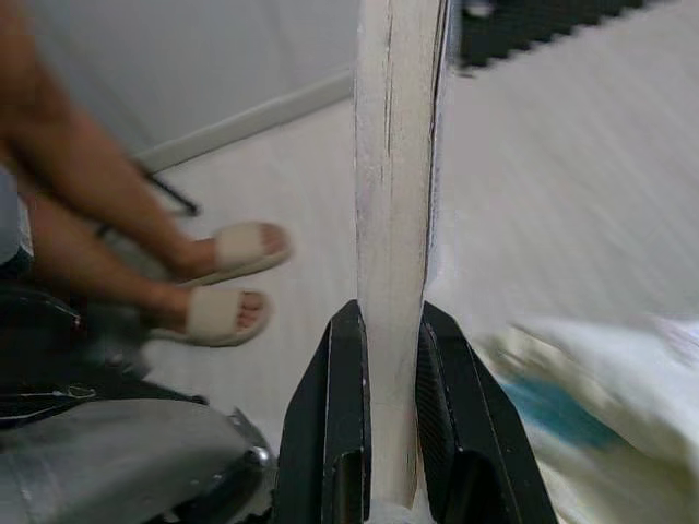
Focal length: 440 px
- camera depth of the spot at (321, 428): 69 mm.
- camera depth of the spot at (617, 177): 898 mm.
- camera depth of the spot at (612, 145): 933 mm.
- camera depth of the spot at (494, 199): 910 mm.
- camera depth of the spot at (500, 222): 883 mm.
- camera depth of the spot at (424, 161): 90 mm.
